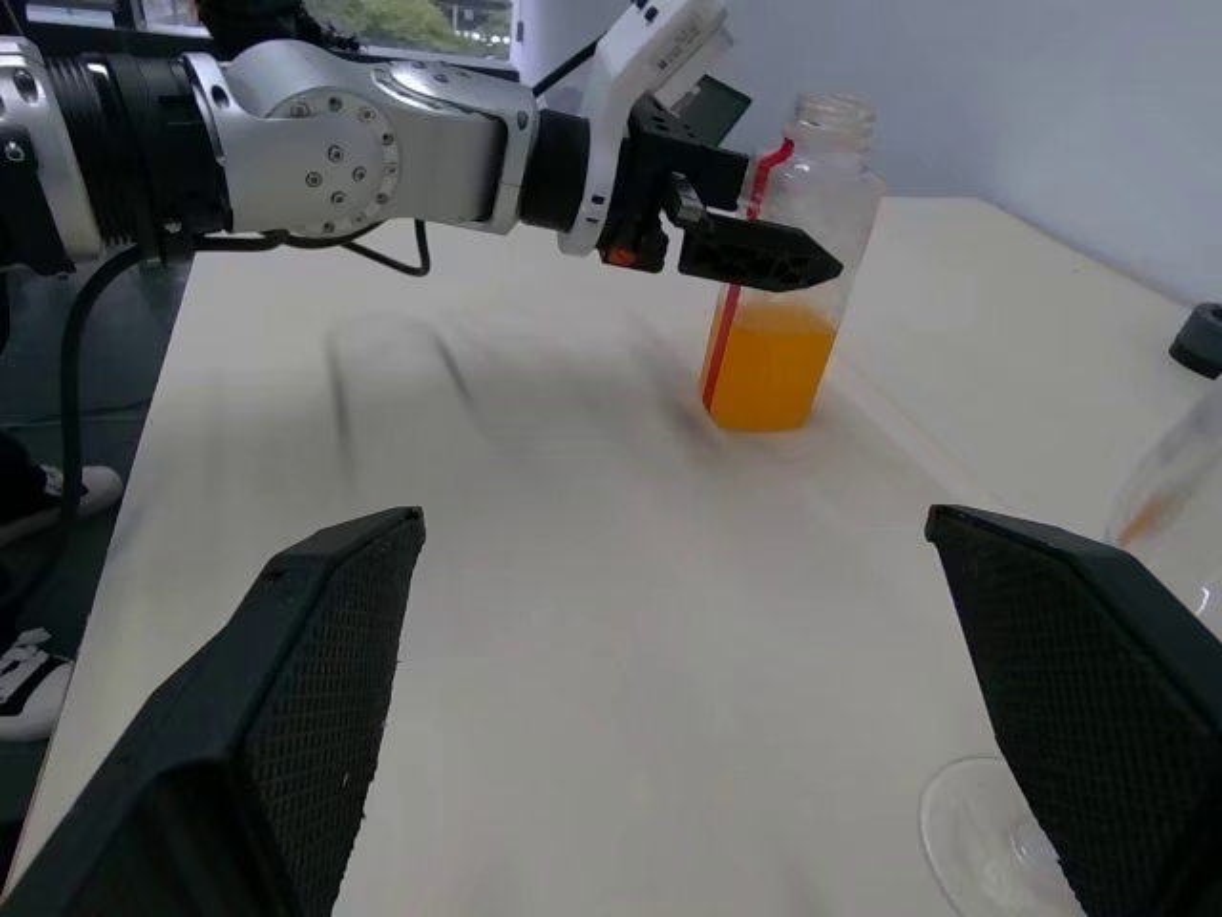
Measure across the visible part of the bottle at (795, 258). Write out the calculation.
True size ≈ 15.9 cm
Opposite edges: (740, 431), (846, 98)
Apparent size = sqrt((846 - 740)^2 + (431 - 98)^2) = 349 px
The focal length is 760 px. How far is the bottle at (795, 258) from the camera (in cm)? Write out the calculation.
Distance from the camera = focal length * true size / apparent size = 760 * 15.9 / 349 = 34.6 cm
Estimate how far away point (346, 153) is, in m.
0.271
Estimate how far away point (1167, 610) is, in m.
0.069
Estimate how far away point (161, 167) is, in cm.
25.4
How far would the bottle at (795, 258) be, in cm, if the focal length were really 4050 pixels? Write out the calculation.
Distance from the camera = focal length * true size / apparent size = 4050 * 15.9 / 349 = 184.5 cm
